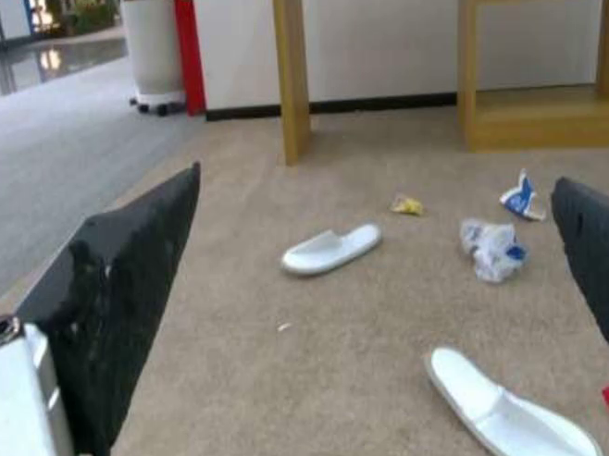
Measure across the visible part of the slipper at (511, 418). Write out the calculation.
True size ≈ 7.7 cm
Opposite edges: (491, 451), (523, 399)
Size in pixels = √((523 - 491)² + (451 - 399)²) = 61 px
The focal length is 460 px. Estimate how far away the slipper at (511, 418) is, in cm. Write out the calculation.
Distance from the camera = focal length × true size / size in pixels = 460 × 7.7 / 61 = 58.1 cm
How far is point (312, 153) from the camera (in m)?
1.677
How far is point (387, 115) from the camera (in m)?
2.011
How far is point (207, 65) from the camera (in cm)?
213.1
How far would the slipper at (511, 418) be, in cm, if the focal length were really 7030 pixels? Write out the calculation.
Distance from the camera = focal length × true size / size in pixels = 7030 × 7.7 / 61 = 887.4 cm
